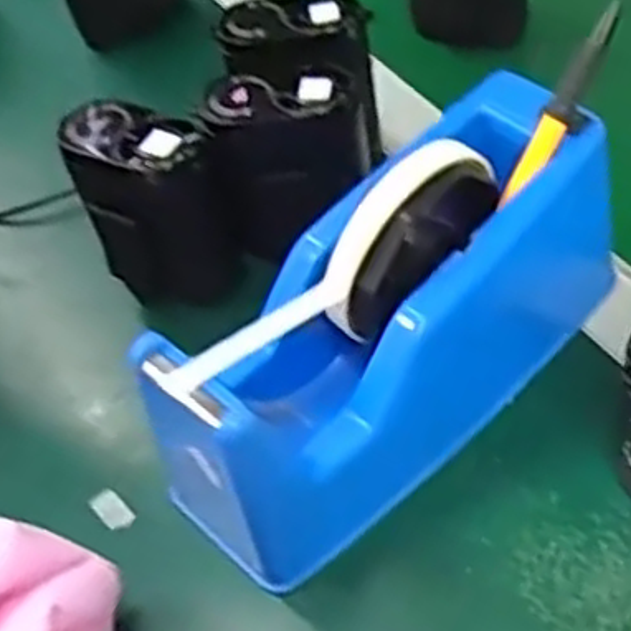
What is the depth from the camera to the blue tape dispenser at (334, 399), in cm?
38.6
